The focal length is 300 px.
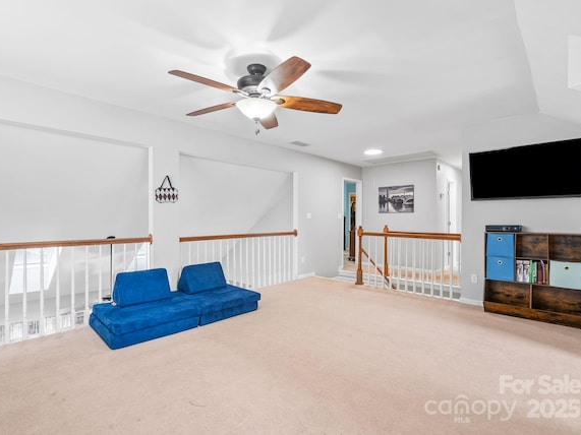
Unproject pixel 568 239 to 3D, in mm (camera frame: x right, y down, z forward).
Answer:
(3107, 245, 3473)

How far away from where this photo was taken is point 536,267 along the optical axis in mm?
3515

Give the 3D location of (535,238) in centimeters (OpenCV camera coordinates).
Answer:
(287, 24, 362)

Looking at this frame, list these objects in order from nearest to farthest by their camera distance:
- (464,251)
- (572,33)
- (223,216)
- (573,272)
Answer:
(572,33) → (573,272) → (464,251) → (223,216)

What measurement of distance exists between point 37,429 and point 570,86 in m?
4.35

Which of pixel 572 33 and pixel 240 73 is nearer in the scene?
pixel 572 33

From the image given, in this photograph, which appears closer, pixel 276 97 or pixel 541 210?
pixel 276 97

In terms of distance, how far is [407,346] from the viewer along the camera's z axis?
2.76 metres

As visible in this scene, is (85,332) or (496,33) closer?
(496,33)

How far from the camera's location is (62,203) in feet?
12.6

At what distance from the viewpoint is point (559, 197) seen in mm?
3588

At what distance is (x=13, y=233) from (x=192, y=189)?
240 cm

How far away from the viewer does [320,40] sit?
2.12m

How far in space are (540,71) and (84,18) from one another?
3.34 metres

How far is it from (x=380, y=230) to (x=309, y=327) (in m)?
4.65

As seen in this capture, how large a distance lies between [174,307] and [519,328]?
12.0 ft

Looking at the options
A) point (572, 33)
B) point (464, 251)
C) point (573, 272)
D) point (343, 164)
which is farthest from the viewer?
point (343, 164)

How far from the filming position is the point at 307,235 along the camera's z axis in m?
5.95

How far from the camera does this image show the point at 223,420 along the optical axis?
1.70 m

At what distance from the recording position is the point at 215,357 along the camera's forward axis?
246cm

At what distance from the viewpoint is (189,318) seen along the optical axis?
307cm

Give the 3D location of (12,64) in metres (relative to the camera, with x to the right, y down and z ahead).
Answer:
(-2.34, -1.29, 2.41)

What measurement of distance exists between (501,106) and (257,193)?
12.8 ft
